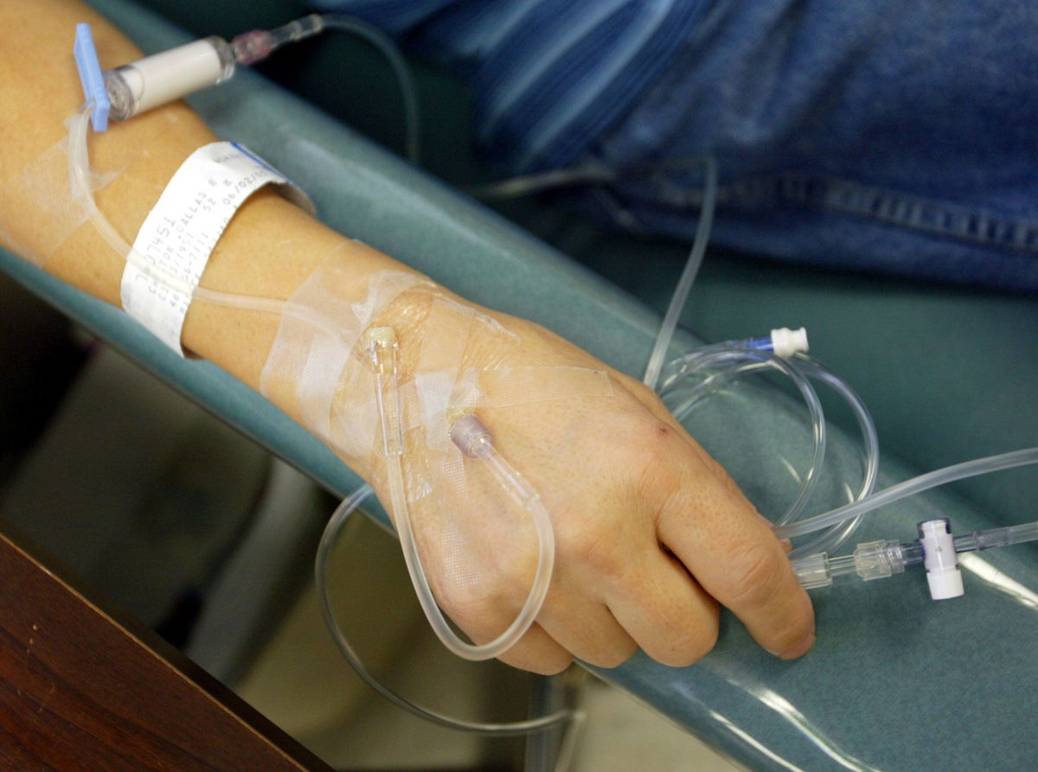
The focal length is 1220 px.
Query: Estimate how far from the lens the syringe barrel at (168, 76) is.
Result: roughly 41 cm
Query: Estimate the physical length of the syringe barrel at (168, 76) from the picture.
Result: roughly 4 cm
Query: If you measured the blue plastic clip at (92, 76) with a tape, what would you get along its longest side?
Result: roughly 3 cm
Query: how far between the blue plastic clip at (92, 76) and the syringe barrel at (168, 76)
Result: roughly 3 cm
